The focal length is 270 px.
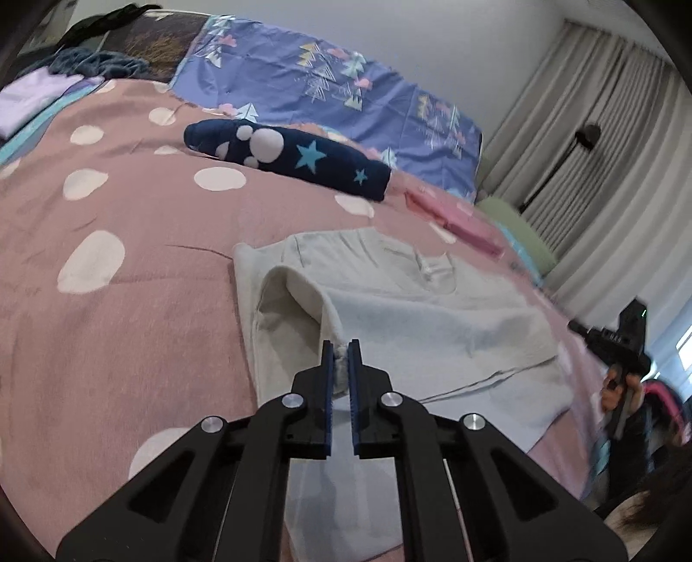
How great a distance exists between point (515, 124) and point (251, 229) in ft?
6.137

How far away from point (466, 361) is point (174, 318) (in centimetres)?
25.1

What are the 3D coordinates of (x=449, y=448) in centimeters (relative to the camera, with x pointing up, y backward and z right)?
(-5.0, -6.4, 3.2)

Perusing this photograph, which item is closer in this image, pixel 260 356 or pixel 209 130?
pixel 260 356

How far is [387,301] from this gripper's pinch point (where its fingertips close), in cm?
10.2

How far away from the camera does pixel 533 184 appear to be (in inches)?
46.92

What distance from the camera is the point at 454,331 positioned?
24.4 cm

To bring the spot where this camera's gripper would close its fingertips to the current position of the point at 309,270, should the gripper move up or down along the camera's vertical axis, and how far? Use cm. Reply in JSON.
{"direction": "up", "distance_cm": 4.5}

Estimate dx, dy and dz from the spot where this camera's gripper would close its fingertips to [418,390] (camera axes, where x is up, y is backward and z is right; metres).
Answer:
(-0.048, -0.057, 0.059)

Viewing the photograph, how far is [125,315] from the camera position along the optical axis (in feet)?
0.430

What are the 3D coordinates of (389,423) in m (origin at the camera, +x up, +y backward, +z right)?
(-0.042, -0.071, 0.014)

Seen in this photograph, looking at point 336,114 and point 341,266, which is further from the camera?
point 336,114

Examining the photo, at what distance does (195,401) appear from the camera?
0.399ft

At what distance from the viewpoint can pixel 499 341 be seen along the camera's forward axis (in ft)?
0.894

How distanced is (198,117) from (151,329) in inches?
22.83

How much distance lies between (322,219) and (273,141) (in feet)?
0.681

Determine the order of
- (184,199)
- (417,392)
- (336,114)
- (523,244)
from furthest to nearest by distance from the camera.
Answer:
(523,244), (336,114), (184,199), (417,392)

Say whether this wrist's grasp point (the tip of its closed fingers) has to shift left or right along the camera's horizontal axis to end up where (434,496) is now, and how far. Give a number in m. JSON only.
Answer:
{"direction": "right", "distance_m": 0.020}

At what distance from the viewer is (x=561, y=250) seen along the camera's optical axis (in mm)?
1029

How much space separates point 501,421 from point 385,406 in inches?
8.34

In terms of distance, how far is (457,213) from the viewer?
724 millimetres

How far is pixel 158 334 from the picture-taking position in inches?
5.34

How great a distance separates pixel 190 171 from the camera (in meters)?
0.276

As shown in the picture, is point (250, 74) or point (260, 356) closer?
point (260, 356)

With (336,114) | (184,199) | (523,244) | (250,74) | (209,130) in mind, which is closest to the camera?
(184,199)

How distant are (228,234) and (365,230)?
0.170 meters

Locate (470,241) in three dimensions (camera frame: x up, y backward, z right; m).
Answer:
(0.090, -0.531, 0.280)
